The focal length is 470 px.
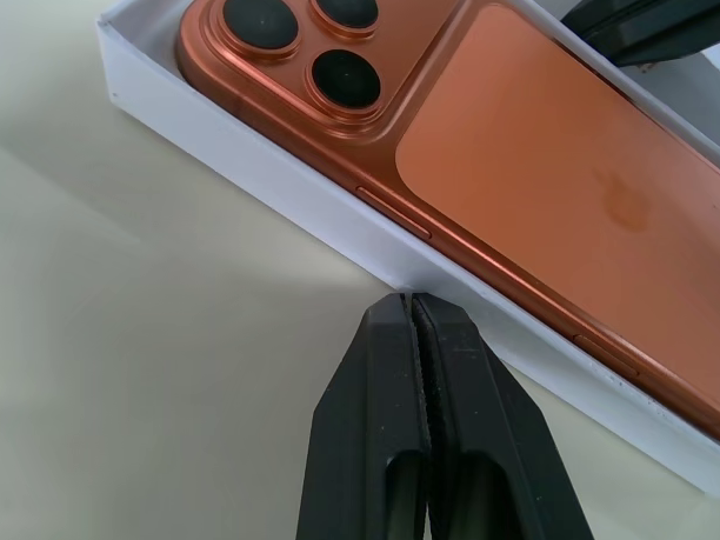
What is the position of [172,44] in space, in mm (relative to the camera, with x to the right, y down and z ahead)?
(-35, -42, 86)

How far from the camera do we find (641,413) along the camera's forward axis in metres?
0.096

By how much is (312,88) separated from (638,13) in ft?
0.334

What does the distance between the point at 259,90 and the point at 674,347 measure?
9.6 centimetres

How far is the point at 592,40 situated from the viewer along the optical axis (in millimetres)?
134

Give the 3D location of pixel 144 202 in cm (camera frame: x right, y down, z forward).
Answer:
(-4.2, -1.3, 9.1)

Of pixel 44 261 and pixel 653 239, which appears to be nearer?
pixel 44 261

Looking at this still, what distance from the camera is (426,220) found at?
3.34 inches

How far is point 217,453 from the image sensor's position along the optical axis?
0.082 meters

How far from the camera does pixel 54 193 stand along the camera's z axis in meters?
0.087

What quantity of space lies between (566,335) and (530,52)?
0.073 m

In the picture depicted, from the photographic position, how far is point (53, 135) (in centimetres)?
8.9

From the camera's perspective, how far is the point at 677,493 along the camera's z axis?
114 mm

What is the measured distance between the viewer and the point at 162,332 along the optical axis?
86 mm

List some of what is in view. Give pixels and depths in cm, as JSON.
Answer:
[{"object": "shallow white box", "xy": [282, 161], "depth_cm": 8.3}]

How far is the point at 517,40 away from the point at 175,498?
0.411ft

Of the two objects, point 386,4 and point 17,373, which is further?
point 386,4
